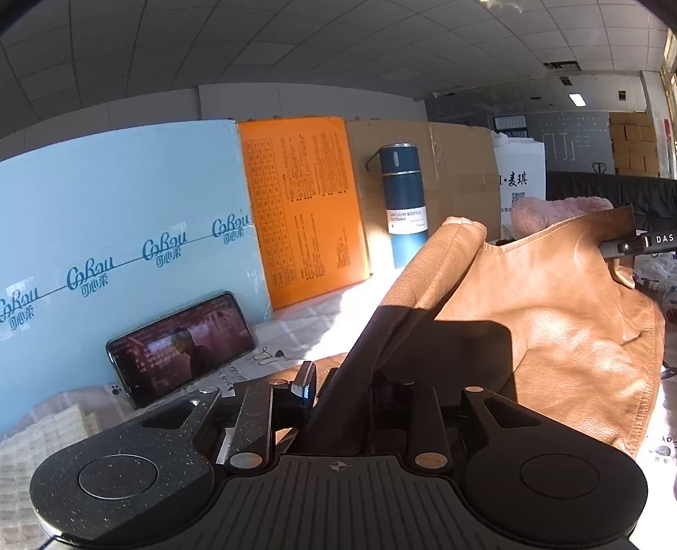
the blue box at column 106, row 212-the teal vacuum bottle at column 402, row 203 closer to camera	the blue box
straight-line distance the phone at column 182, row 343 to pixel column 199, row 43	317.8 cm
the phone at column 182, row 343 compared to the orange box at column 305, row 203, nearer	the phone
